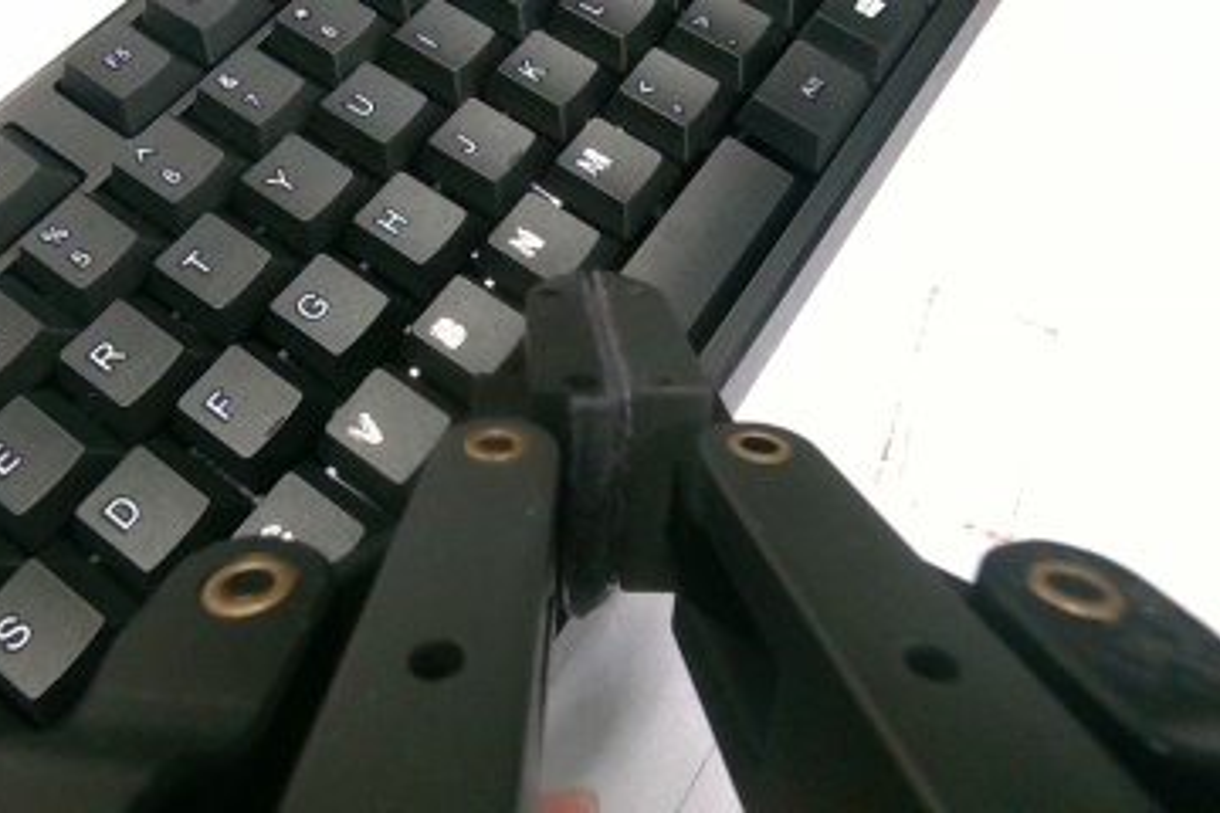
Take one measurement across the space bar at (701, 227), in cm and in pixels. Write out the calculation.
Real span: about 1.6 cm
Opposite edges: (673, 206), (752, 265)
Apparent span = sqrt((752 - 673)^2 + (265 - 206)^2) = 99 px
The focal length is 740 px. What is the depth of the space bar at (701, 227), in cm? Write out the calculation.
Depth = focal length * real span / apparent span = 740 * 1.6 / 99 = 12.0 cm
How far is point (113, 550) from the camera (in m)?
0.10
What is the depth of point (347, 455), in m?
0.10
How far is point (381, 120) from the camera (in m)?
0.12
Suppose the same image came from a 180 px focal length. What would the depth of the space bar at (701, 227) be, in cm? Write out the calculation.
Depth = focal length * real span / apparent span = 180 * 1.6 / 99 = 2.9 cm
